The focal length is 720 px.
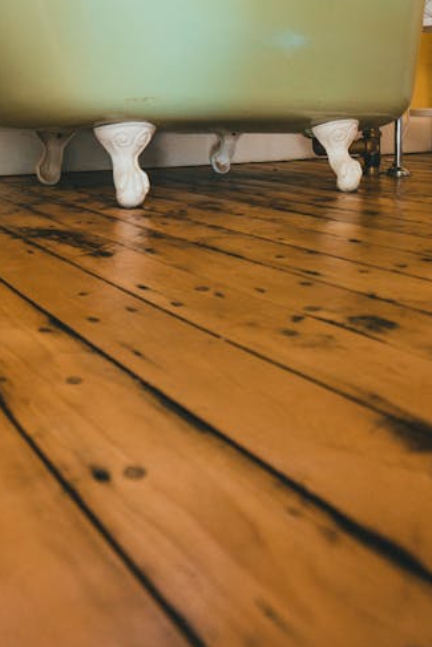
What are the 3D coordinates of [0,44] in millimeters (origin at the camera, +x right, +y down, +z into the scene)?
(-478, -618, 1471)

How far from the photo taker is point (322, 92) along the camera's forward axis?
6.13ft

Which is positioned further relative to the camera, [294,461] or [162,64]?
[162,64]

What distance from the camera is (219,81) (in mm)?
1702

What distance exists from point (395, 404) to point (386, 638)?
0.87ft

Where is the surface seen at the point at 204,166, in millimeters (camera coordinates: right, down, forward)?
(-47, -622, 2773)

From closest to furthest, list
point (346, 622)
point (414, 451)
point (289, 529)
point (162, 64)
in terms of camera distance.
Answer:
point (346, 622) → point (289, 529) → point (414, 451) → point (162, 64)

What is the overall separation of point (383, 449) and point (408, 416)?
66 millimetres

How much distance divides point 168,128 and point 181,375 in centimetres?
124

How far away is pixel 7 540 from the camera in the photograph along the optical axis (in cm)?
41

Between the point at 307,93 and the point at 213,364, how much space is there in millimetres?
1356

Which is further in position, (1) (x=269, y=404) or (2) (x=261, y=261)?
(2) (x=261, y=261)

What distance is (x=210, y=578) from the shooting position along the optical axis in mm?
385

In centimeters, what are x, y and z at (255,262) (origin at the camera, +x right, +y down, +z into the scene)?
(6, -10, 111)

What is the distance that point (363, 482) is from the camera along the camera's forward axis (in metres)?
0.48

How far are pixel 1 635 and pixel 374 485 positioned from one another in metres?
0.24

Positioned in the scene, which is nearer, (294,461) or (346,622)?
(346,622)

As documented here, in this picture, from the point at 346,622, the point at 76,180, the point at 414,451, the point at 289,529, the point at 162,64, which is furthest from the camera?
the point at 76,180

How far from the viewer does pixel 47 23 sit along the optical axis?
1.45 m

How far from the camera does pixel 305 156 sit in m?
3.18

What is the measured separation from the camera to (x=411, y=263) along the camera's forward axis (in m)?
1.11

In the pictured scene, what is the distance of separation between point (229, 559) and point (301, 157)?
115 inches

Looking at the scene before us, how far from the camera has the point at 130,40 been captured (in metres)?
1.54
